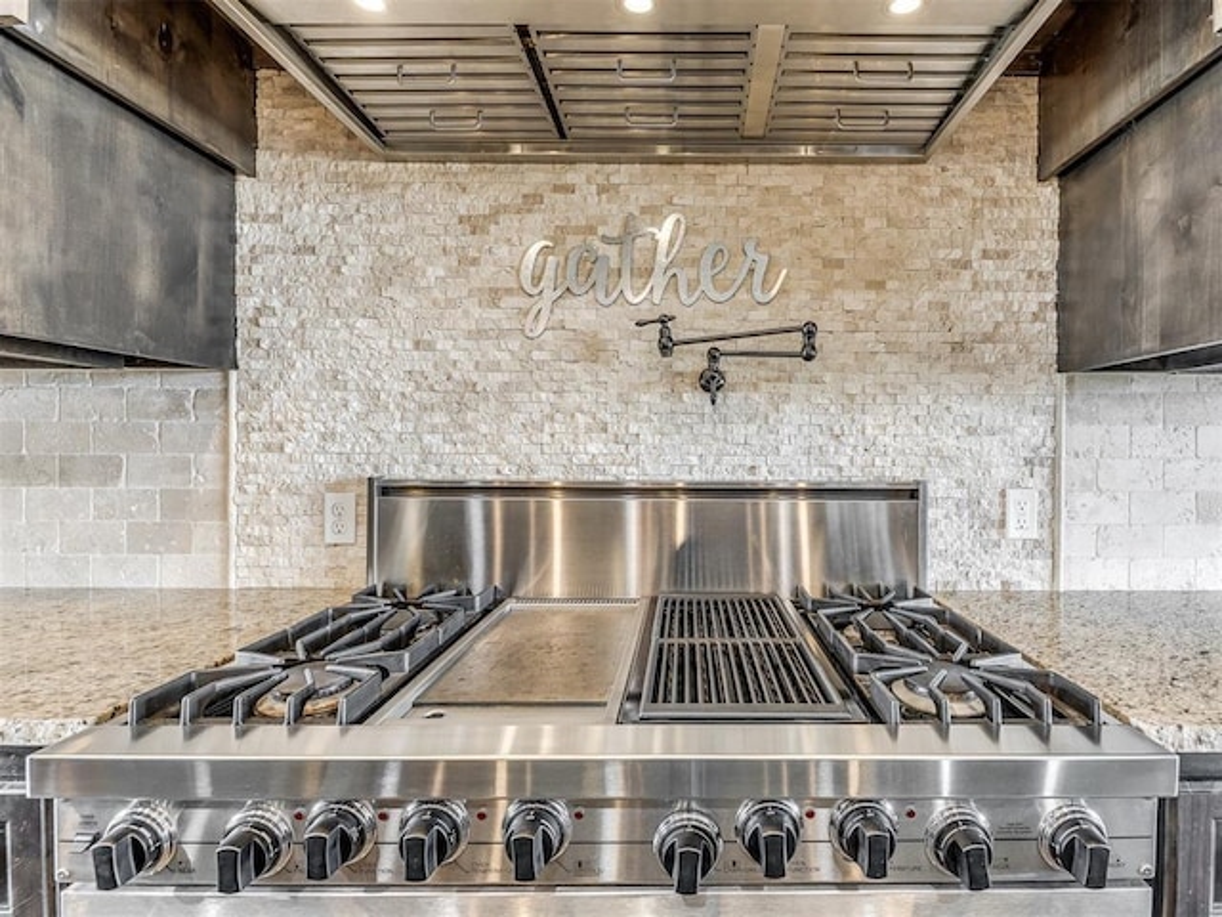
Question: Report the longest visible dimension of the range control panel located at (x=608, y=843).
Answer: About 120.0 cm

Question: Where along the depth axis is the range control panel located at (x=608, y=843), counting from the camera?
Answer: About 108.5 cm

